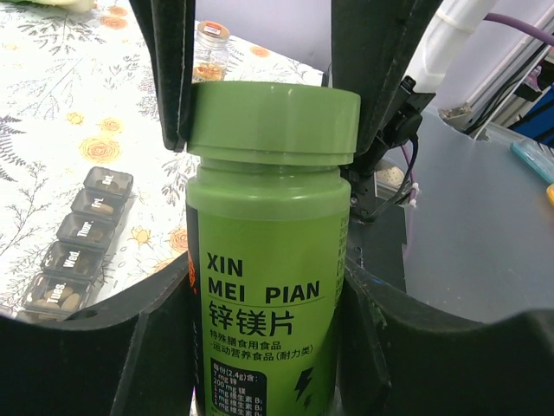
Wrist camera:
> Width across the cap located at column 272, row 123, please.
around 1.7 centimeters
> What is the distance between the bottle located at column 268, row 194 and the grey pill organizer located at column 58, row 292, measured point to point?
around 23.5 centimeters
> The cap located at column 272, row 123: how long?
around 4.2 centimeters
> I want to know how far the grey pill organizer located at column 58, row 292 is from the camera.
around 24.5 centimeters
